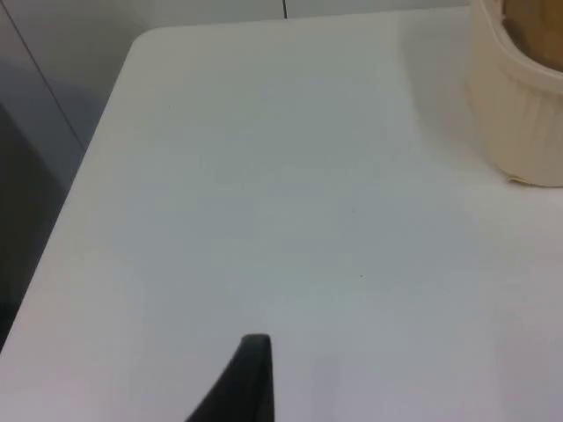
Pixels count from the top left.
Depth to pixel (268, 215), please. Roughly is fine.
20 in.

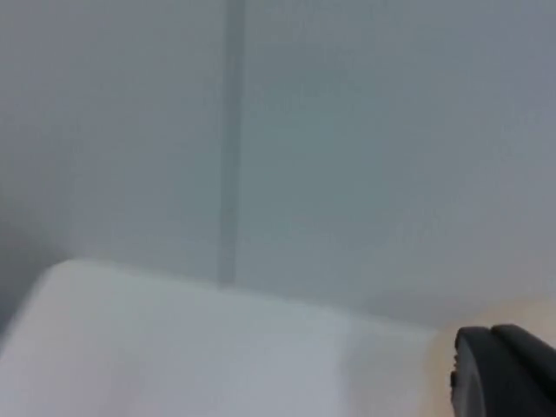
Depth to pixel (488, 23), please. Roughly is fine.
17 in.

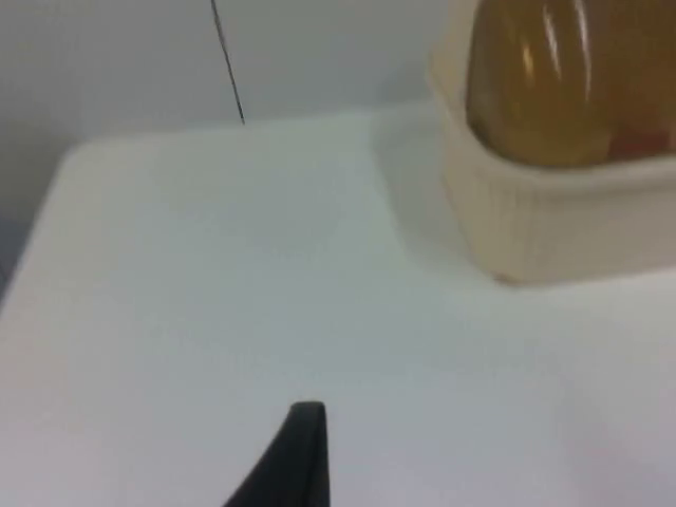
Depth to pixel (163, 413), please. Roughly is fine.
19 in.

